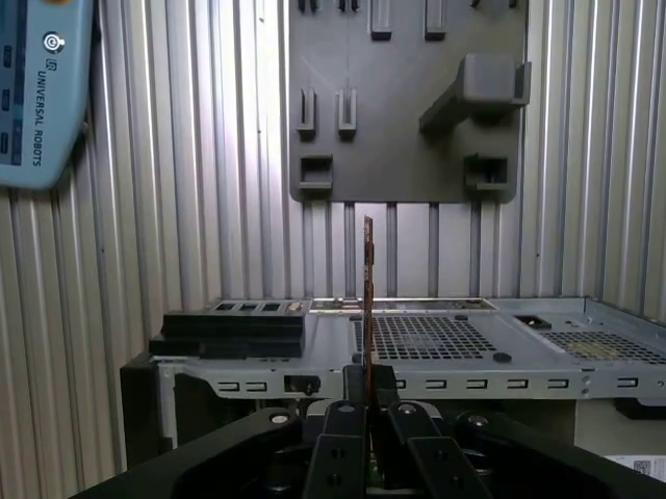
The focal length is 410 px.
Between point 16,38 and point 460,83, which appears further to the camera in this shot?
point 16,38

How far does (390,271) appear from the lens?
0.388 m

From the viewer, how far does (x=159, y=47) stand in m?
0.367

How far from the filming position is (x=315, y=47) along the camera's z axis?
0.358 m

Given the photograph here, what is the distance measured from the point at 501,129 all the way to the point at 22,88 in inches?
16.30

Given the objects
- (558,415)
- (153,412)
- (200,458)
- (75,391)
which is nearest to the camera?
(200,458)

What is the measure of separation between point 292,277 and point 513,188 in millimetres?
219

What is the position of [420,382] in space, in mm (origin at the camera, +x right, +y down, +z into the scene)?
(47, 69, 222)

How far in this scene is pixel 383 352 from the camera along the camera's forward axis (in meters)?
0.248

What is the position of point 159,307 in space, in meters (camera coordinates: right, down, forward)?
(-0.167, 0.051, 0.392)

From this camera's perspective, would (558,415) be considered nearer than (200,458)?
No

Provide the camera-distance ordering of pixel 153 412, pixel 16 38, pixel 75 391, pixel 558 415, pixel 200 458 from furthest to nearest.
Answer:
pixel 75 391 > pixel 16 38 > pixel 558 415 > pixel 153 412 > pixel 200 458

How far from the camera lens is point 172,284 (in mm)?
390

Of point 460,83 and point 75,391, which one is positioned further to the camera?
point 75,391

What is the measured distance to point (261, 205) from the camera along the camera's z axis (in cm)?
38.3

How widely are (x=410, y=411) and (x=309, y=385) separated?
11.5 cm

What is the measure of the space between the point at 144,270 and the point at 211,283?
0.217ft

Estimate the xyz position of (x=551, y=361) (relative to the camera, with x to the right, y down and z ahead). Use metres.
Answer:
(0.123, 0.061, 0.231)

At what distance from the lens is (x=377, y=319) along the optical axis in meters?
0.316

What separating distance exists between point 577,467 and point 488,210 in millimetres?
323

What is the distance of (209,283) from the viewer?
1.280 ft

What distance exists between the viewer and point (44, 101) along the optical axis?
34.1 centimetres

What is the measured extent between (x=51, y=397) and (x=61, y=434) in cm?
3.9
